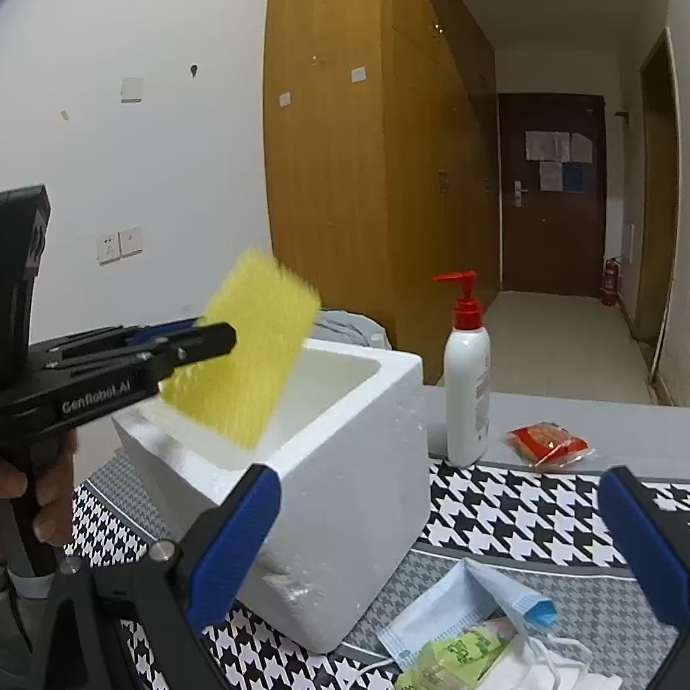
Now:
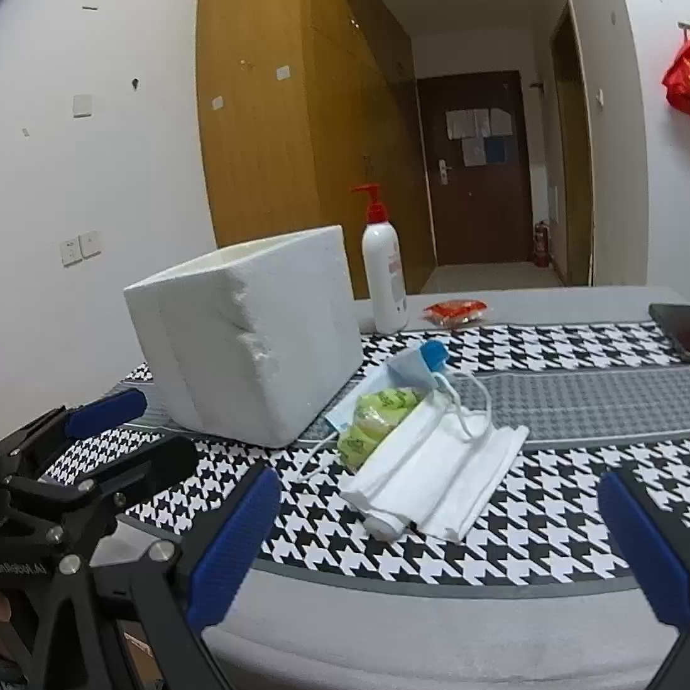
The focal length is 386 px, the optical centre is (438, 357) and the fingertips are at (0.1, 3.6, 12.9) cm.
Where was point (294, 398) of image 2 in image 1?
[338, 611]
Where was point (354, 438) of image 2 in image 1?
out of view
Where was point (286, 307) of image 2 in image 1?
[336, 511]
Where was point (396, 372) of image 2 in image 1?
[476, 580]
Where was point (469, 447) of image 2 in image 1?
out of view
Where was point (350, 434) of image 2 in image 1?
[413, 687]
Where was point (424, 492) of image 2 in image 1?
out of view
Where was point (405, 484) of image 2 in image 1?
out of view
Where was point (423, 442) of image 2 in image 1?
out of view
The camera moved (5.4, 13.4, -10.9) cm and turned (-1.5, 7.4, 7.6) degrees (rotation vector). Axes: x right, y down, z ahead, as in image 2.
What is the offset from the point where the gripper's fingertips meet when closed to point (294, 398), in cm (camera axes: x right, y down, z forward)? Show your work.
Match in image 1: (338, 611)
Lens distortion: too large to triangulate
Estimated depth ≈ 31.1 cm
Right of the camera ≈ -12.2 cm
Down from the camera ≈ 3.4 cm
From the fingertips = (right, down, depth) - fingertips = (-12.2, 3.4, 31.1) - (0.1, 3.6, 12.9) = (-12.3, -0.2, 18.2) cm
Between the fingers? no
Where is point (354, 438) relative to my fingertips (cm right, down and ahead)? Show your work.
Match in image 1: out of view, so can't triangulate
Estimated depth ≈ 27.4 cm
Right of the camera ≈ -6.2 cm
Down from the camera ≈ 5.9 cm
From the fingertips = (right, down, depth) - fingertips = (-6.2, 5.9, 27.4) - (0.1, 3.6, 12.9) = (-6.3, 2.3, 14.5) cm
Between the fingers? no
